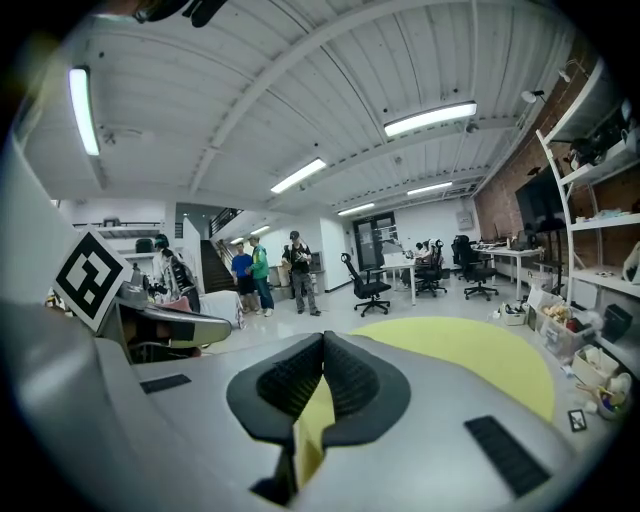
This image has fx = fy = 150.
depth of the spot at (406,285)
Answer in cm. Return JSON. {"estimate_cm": 403.3}
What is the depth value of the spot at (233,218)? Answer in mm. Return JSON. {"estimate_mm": 5107}
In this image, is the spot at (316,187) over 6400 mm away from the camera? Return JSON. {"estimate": false}
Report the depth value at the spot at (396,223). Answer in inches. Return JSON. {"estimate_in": 215.2}
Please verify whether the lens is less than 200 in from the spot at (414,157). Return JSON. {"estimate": true}
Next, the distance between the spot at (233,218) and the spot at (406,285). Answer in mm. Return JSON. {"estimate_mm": 6313}
